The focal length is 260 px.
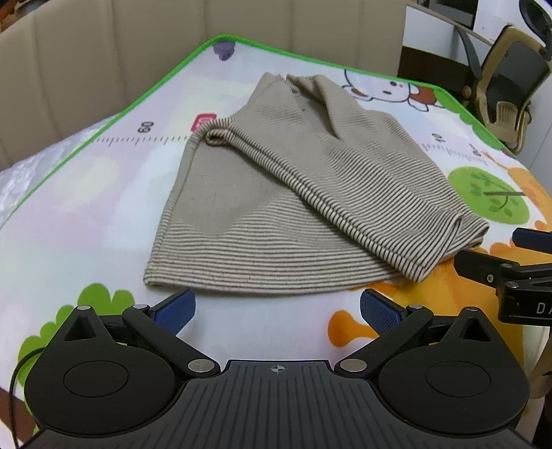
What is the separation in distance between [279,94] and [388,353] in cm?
35.4

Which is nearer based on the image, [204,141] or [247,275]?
[247,275]

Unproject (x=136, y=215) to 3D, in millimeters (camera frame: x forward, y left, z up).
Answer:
(254, 157, 15)

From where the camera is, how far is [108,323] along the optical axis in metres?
0.081

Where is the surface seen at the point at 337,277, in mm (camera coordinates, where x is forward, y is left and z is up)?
(202, -49, -39)

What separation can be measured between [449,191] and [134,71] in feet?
1.897

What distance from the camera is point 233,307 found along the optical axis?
0.200 m

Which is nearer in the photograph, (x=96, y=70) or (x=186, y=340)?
(x=186, y=340)

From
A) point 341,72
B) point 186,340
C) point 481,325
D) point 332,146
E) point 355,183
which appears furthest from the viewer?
point 341,72

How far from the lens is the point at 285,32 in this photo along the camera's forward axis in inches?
17.63

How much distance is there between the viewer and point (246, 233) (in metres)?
0.213

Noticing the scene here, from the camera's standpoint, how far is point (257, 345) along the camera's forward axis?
18.1 centimetres

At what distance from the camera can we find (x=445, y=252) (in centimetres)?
19.0

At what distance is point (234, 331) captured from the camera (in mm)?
189

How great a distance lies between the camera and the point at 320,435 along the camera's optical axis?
1.47 inches

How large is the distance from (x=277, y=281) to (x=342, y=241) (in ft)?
0.224

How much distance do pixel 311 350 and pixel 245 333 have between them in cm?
5.2

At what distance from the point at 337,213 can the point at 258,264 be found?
83mm

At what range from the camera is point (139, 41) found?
35.2 cm

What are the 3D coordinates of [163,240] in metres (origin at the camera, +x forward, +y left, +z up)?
(0.208, 0.099, -0.010)

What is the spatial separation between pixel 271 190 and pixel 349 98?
21.1 centimetres

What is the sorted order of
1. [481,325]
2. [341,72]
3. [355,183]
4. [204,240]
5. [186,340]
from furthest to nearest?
[341,72] > [355,183] > [204,240] > [186,340] > [481,325]
